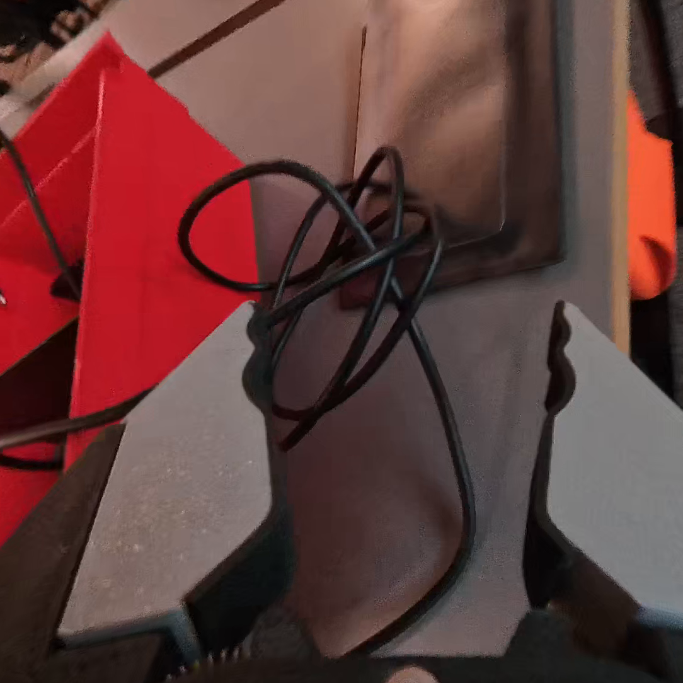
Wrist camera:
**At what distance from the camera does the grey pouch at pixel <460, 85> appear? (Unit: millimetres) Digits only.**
241

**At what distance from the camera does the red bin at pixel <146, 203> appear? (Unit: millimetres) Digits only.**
252

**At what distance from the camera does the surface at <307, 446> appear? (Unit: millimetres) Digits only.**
250

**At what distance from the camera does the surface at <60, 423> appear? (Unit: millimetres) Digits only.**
181

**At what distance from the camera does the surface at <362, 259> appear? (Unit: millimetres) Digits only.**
179

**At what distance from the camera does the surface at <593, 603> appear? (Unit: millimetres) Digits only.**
61

